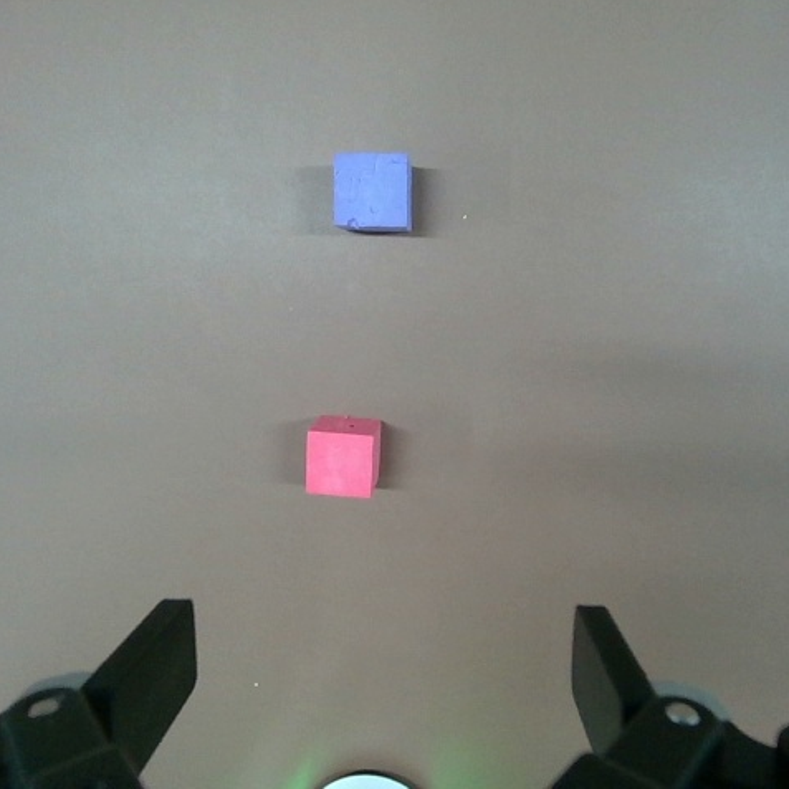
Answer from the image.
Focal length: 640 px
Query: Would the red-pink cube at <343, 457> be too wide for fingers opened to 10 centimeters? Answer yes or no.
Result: No.
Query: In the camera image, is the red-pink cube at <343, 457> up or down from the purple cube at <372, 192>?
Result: down
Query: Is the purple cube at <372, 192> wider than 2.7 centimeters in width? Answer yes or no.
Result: Yes.
